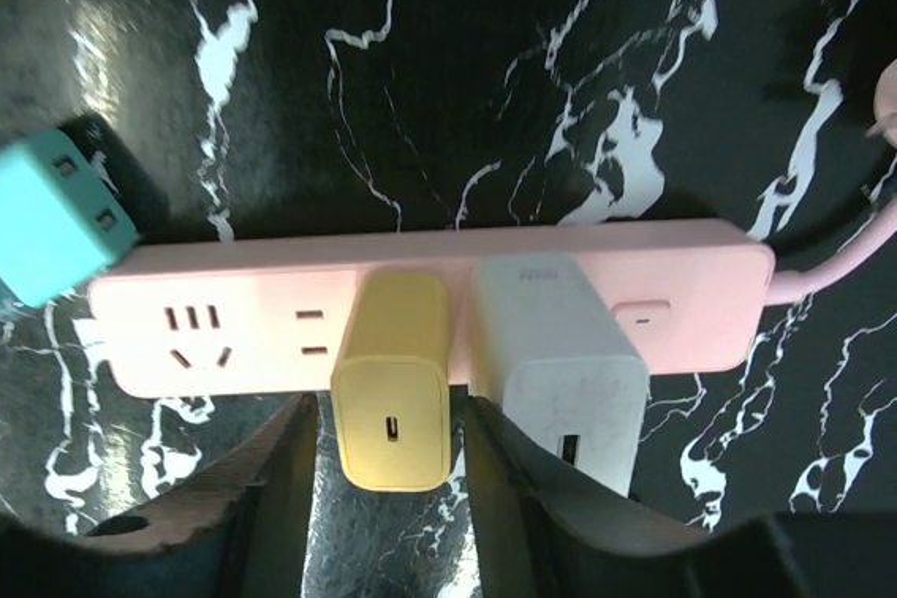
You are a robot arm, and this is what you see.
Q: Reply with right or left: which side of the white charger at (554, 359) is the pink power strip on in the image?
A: left
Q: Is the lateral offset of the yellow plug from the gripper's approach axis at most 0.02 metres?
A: yes
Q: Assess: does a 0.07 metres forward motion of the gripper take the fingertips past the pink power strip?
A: yes
